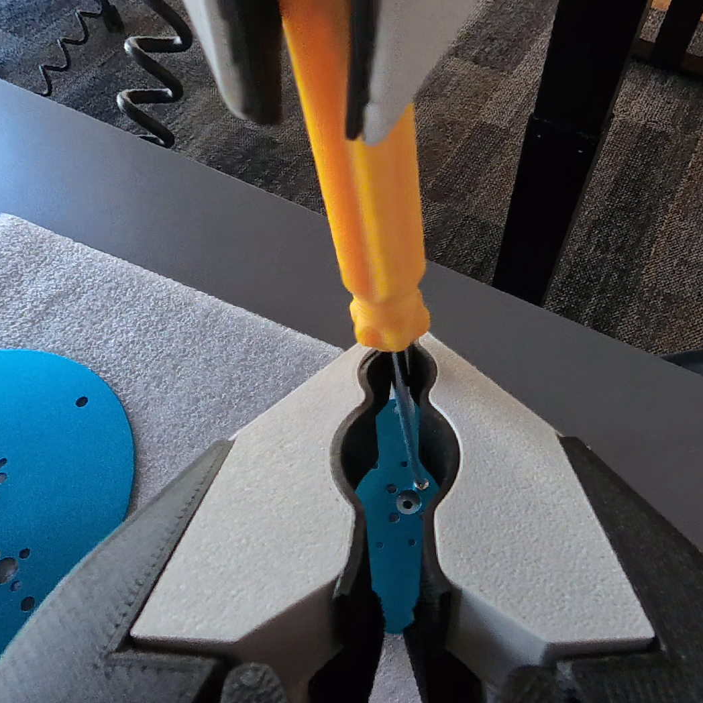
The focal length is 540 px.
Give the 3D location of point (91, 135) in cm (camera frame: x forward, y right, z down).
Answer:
(30.9, -13.4, -11.1)

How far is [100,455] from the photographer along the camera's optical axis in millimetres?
202

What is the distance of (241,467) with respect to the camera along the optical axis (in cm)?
9.1

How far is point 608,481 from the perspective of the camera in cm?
8.1

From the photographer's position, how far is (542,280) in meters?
0.756

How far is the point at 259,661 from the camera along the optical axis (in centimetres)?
6.3

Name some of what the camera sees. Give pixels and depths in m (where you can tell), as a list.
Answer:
- small screw (419, 485)
- orange-handled screwdriver (370, 217): 0.089 m
- small blue plate (393, 530): 0.173 m

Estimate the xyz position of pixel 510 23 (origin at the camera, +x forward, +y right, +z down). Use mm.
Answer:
(1570, 465, -922)

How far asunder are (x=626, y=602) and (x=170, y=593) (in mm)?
58

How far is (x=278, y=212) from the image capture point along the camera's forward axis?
265 mm

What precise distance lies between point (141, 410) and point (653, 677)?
19.4 centimetres

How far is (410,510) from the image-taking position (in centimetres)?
17.6

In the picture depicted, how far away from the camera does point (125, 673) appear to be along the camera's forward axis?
0.203 ft
